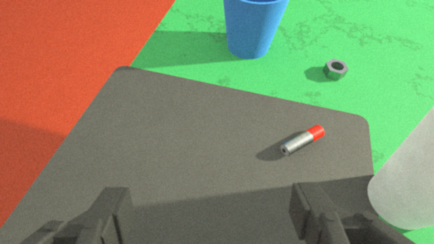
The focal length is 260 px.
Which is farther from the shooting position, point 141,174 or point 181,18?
point 181,18

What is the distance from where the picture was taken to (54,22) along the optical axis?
4.778 ft

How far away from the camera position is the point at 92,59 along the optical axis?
1291 mm

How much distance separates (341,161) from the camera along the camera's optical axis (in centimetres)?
27.4

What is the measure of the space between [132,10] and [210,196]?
1.573 m

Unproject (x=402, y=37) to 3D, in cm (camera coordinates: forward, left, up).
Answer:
(40.6, -28.8, 13.2)

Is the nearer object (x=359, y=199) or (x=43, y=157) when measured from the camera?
(x=359, y=199)

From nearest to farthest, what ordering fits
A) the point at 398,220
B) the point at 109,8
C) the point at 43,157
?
the point at 398,220, the point at 43,157, the point at 109,8

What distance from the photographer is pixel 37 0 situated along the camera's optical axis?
5.191 ft

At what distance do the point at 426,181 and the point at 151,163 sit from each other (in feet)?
0.744

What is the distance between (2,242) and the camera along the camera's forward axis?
0.720ft

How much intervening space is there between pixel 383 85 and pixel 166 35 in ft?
1.012

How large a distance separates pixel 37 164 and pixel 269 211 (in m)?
1.003

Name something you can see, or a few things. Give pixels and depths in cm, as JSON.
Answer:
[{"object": "cup", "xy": [252, 26], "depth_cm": 31.3}, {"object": "battery", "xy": [302, 139], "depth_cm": 27.2}, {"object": "nut", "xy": [336, 66], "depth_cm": 35.2}]

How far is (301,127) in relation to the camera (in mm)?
299

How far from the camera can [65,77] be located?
3.985 ft

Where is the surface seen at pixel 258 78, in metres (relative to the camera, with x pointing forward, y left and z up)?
(0.343, -0.055, 0.058)

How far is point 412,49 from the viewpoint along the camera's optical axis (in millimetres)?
388
